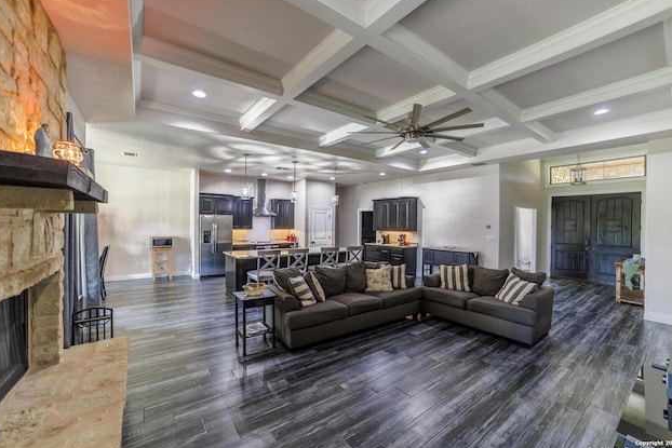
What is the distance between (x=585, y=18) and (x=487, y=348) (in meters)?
3.48

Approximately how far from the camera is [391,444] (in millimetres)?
2082

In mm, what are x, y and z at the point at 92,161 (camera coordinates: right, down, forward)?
(-3271, -843, 3857)

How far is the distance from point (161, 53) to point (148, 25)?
29 cm

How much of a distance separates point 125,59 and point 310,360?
131 inches

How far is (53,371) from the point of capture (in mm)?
2032

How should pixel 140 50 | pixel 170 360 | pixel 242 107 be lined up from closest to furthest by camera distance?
pixel 140 50 → pixel 170 360 → pixel 242 107

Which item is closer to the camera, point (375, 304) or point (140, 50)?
point (140, 50)

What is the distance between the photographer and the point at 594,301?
5823mm

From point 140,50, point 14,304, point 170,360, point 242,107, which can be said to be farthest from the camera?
point 242,107

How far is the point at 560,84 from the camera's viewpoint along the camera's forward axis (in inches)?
135

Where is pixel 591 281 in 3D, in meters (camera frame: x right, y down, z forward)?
(6.74, 1.51, 7.64)

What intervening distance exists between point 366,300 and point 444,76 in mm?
2914

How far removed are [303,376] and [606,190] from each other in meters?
8.83

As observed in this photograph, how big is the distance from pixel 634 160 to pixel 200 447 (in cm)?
1005

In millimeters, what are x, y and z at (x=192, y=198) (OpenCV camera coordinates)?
(-3904, -710, 7850)

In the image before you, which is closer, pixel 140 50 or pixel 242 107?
pixel 140 50

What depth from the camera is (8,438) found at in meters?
1.42

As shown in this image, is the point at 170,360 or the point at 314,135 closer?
the point at 170,360

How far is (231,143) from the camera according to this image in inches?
197

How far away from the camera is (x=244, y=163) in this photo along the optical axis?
6752mm

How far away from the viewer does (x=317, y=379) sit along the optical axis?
2881 millimetres

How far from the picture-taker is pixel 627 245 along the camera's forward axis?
713cm
